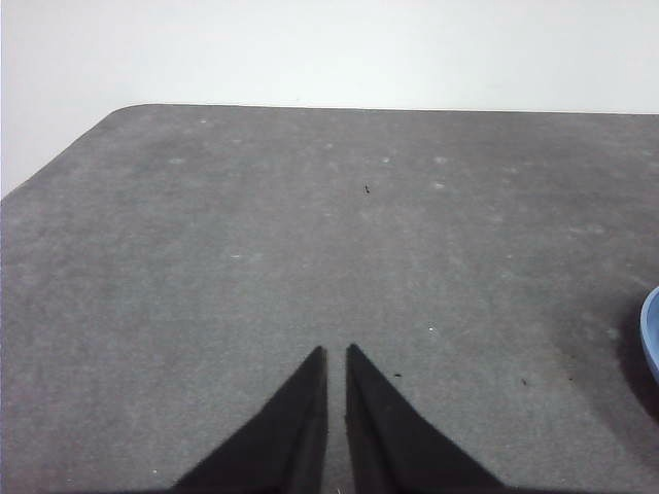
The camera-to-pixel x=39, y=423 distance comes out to 24 cm.
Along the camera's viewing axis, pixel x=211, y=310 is 31 cm out.
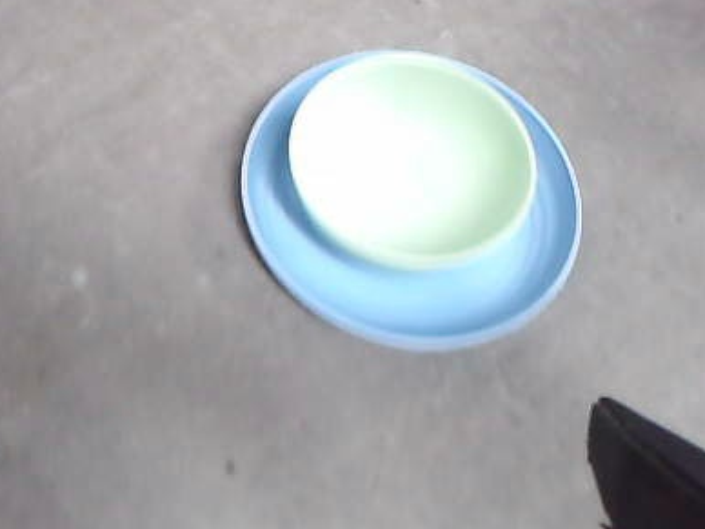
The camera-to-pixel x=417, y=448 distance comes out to 44 cm.
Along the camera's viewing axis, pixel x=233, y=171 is 50 cm out.
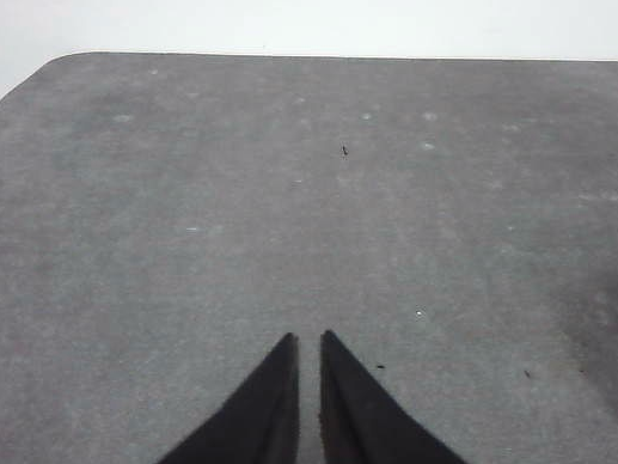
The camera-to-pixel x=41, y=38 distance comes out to 67 cm.
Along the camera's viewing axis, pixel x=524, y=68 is 68 cm out.
